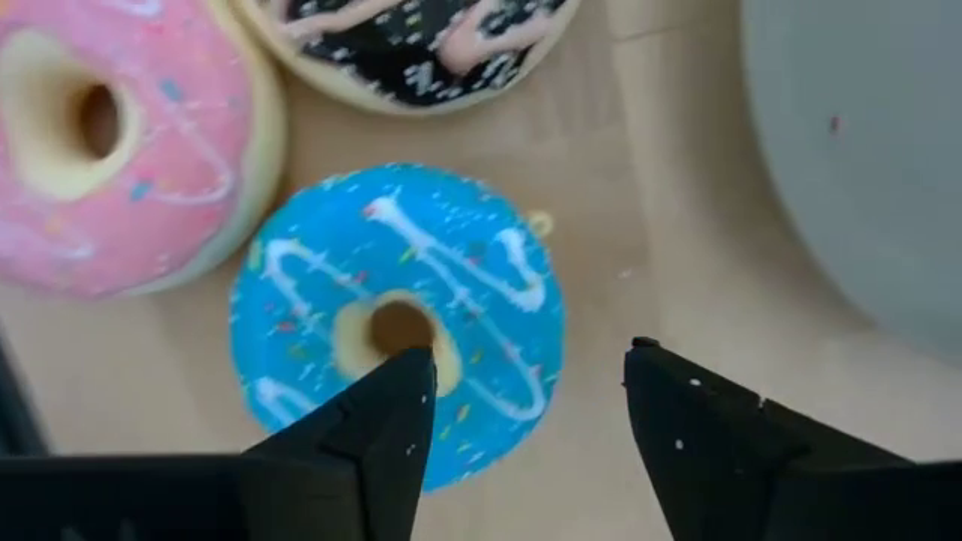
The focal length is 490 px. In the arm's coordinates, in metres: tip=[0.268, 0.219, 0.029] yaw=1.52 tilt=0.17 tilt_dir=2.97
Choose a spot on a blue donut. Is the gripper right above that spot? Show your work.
Blue donut: at (406, 227)
Going straight down, the gripper lands at: (525, 338)
Offset right in the picture ≈ -0.029 m
Offset up in the picture ≈ 0.028 m
Picture right, in the arm's axes = (cos(yaw), sin(yaw)) = (cos(1.52), sin(1.52)) = (0.051, 0.999)
Picture up, in the arm's axes = (-sin(yaw), cos(yaw)) = (-0.999, 0.051)
Move = offset right · picture right + offset up · picture up = -0.029 · (0.051, 0.999) + 0.028 · (-0.999, 0.051) = (-0.029, -0.028) m
New position = tip + move = (0.268, 0.219) + (-0.029, -0.028) = (0.239, 0.191) m
Distance to move = √((-0.029)² + (-0.028)²) = 0.040 m
Lined up (within 0.02 m)? 0.040 ≥ 0.02, so no
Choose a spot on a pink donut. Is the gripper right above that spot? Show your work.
Pink donut: at (125, 220)
Going straight down, the gripper lands at: (525, 338)
Offset right in the picture ≈ -0.092 m
Offset up in the picture ≈ 0.029 m
Picture right, in the arm's axes = (cos(yaw), sin(yaw)) = (cos(1.52), sin(1.52)) = (0.051, 0.999)
Picture up, in the arm's axes = (-sin(yaw), cos(yaw)) = (-0.999, 0.051)
Move = offset right · picture right + offset up · picture up = -0.092 · (0.051, 0.999) + 0.029 · (-0.999, 0.051) = (-0.034, -0.090) m
New position = tip + move = (0.268, 0.219) + (-0.034, -0.090) = (0.234, 0.129) m
Distance to move = √((-0.034)² + (-0.090)²) = 0.096 m
Lined up (within 0.02 m)? 0.096 ≥ 0.02, so no
